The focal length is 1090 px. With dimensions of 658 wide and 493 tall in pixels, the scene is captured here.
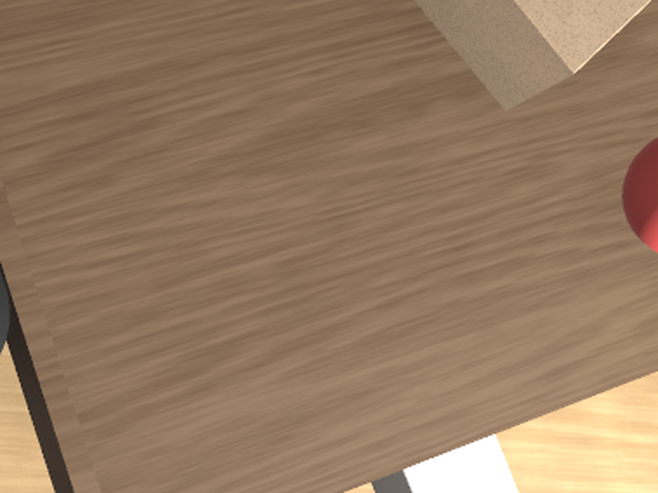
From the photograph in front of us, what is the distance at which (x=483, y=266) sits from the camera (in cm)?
55.2

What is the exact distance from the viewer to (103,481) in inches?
18.96

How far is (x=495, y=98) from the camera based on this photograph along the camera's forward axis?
565 millimetres

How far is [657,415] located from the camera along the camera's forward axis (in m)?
0.828

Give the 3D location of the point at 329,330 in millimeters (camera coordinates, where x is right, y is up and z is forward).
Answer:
(0, -40, 523)

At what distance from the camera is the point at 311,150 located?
0.532 metres

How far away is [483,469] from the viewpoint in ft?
2.286

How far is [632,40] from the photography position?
0.596m

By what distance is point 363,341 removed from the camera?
52.7 cm

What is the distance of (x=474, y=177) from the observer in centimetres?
55.7
